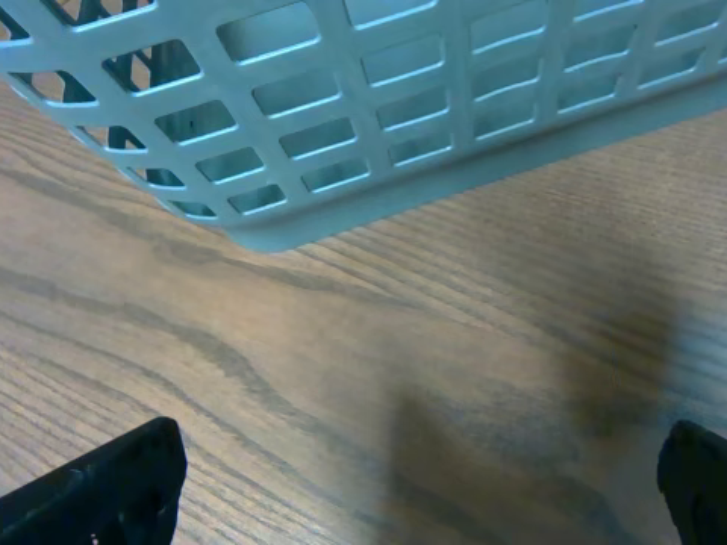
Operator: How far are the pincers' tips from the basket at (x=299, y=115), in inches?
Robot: 4.5 inches
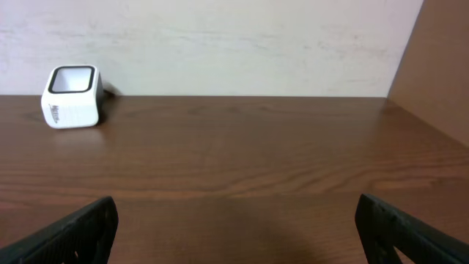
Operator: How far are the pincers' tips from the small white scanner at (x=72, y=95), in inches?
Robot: 17.5 inches
